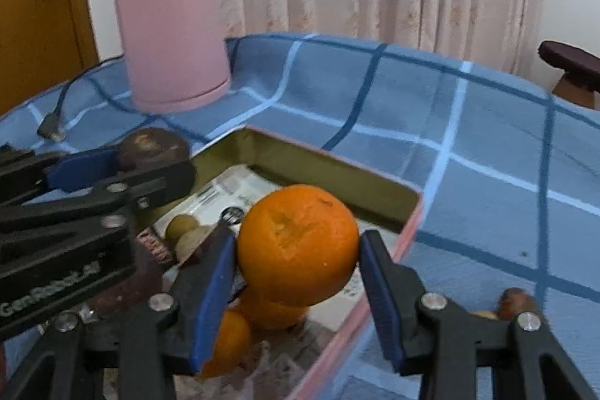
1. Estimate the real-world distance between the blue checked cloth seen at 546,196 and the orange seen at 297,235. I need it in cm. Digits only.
25.6
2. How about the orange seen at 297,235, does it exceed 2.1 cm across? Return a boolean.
True
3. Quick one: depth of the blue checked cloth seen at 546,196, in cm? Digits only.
23.1
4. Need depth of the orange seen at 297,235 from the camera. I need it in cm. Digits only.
10.6
